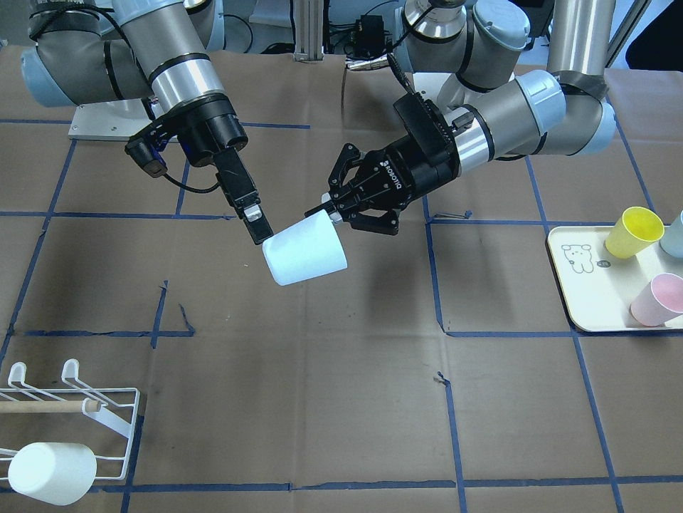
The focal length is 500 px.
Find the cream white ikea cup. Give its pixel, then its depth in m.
(55, 472), 0.589 m
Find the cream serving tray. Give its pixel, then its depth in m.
(600, 288), 0.923 m
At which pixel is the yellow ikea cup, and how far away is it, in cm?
(637, 228), 94.4 cm
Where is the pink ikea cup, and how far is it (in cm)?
(667, 296), 87.7 cm
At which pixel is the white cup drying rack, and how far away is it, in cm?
(14, 415), 76.5 cm
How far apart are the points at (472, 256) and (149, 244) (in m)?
0.612
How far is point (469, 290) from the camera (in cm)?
91.0
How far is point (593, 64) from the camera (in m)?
0.657
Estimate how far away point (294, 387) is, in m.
0.806
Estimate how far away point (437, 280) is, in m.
0.913
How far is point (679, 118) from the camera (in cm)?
116.0
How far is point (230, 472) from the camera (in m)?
0.738
